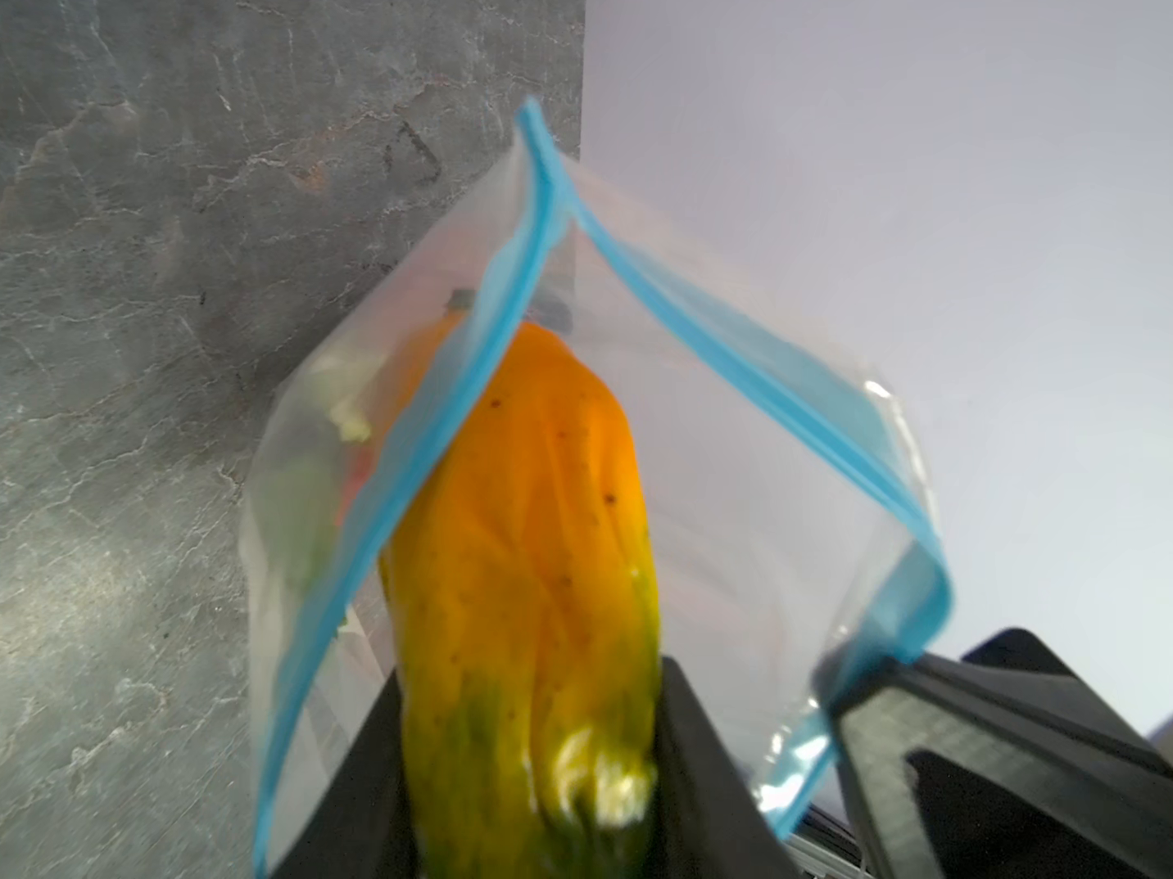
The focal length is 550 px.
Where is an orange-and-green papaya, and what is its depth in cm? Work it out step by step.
Position in the image: (500, 676)
Endpoints: (391, 622), (656, 589)
Apparent size = sqrt((656 - 391)^2 + (622 - 589)^2) = 267 px
Real size: about 3.5 cm
Depth = focal length * real size / apparent size = 550 * 3.5 / 267 = 7.2 cm
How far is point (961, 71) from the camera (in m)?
0.421
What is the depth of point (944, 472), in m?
0.507
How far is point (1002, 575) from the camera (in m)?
0.512
